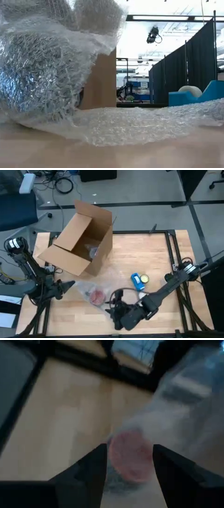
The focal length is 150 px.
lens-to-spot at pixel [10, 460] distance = 10.4 in.
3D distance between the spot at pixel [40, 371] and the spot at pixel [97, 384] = 6.1 in.
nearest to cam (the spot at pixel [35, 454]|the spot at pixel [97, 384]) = The spot at pixel [35, 454].
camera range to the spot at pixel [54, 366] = 16.9 in.
